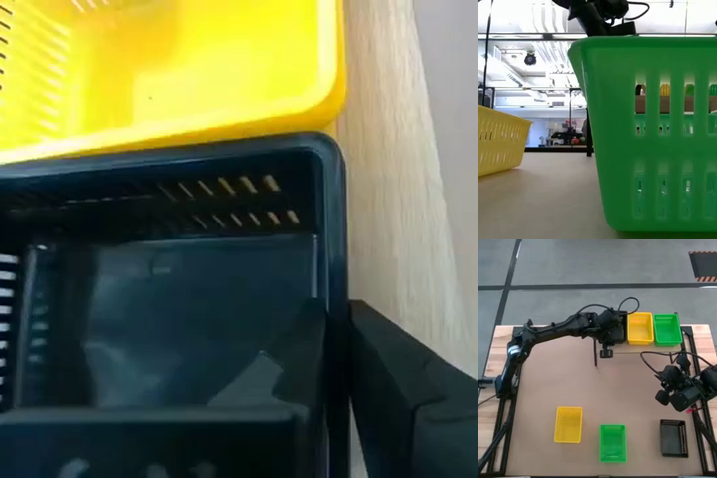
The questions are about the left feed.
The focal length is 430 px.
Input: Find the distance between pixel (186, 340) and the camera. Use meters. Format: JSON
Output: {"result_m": 0.163}
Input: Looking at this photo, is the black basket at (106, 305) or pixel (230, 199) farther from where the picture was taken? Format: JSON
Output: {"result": "black basket at (106, 305)"}
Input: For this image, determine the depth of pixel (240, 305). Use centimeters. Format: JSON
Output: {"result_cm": 15.6}
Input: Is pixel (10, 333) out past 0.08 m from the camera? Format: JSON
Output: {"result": true}
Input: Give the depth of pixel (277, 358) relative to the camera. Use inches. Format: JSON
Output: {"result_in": 2.8}
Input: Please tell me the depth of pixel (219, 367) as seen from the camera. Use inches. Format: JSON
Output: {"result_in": 6.1}
